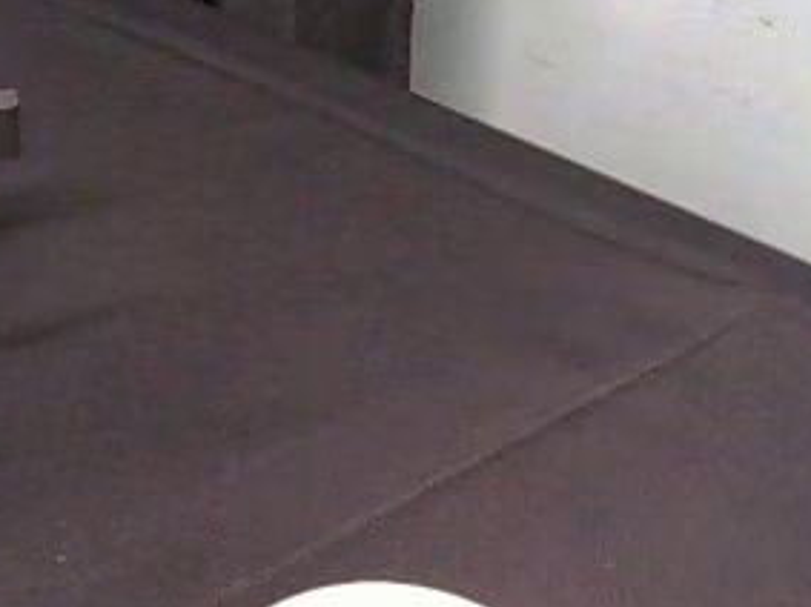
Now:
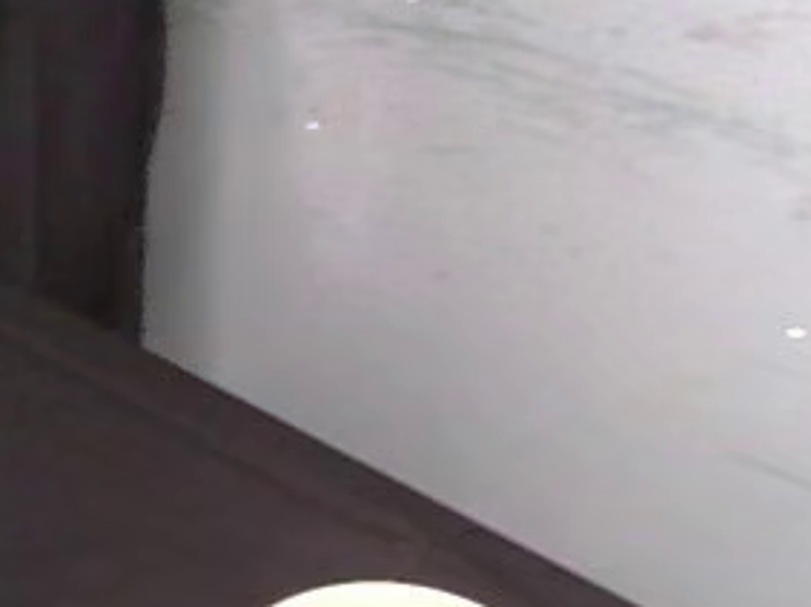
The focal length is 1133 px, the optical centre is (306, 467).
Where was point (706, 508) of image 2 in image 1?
out of view
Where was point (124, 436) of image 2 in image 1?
[390, 179]
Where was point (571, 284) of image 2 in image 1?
out of view
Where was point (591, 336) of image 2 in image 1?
out of view
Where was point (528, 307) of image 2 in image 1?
out of view
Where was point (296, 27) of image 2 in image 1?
out of view
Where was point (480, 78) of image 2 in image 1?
out of view
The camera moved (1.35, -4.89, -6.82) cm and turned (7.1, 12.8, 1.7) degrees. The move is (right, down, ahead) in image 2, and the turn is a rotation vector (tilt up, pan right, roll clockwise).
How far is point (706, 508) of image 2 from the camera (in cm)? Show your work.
In image 1: out of view, so can't triangulate
Estimated depth ≈ 74.3 cm
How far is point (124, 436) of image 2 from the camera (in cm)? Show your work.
In image 1: (390, 179)
Lens distortion: small
Without the rotation = (390, 179) rotated by (-7.1, -12.8, -1.7) degrees = (130, 325)
Parallax in y = 325 - 436 = -111 px
Pixels from centre = 325 - 467 = -142 px
Depth = (focal length * move down - pixels from centre * move ahead) / parallax = (1133 * (-4.89) - (-142) * (-6.82)) / (-111) = (-5540.37 - 968.44) / (-111) = -6508.81 / (-111) = 58.6 cm
